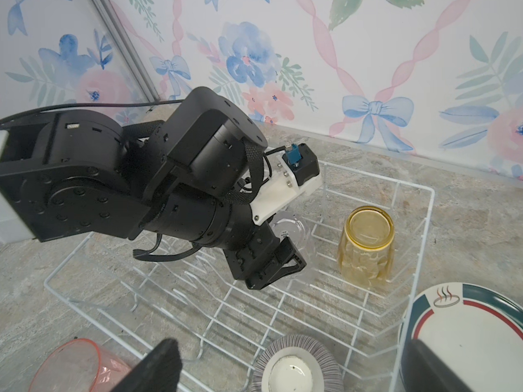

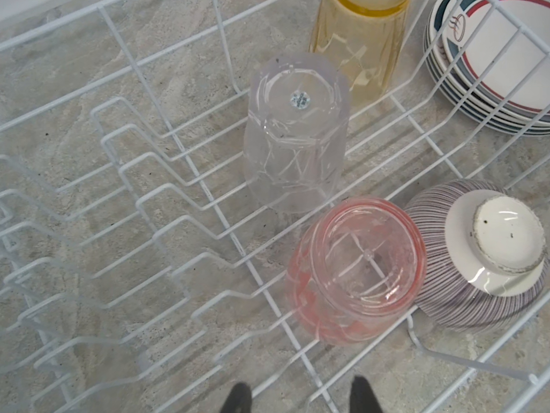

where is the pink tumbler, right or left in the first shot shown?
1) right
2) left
2

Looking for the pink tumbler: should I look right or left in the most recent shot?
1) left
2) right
2

